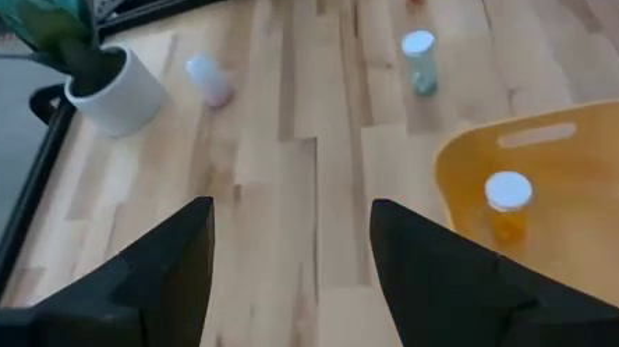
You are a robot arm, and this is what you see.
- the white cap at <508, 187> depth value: 288 millimeters
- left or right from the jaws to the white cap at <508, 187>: right
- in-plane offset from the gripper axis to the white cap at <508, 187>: 153 millimeters right, then 73 millimeters down
